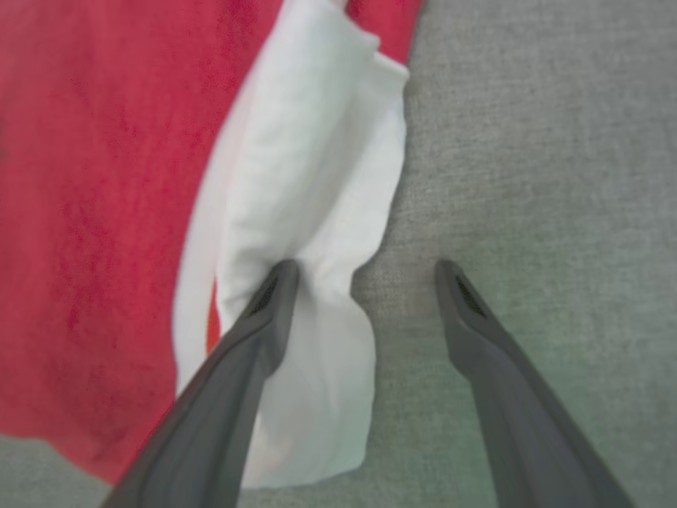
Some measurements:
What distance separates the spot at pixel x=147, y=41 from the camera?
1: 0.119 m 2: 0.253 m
1
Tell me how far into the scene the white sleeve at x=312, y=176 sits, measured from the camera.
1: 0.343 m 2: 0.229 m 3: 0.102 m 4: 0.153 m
3
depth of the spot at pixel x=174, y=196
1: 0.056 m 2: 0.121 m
2
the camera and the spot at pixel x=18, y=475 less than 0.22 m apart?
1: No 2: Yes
2
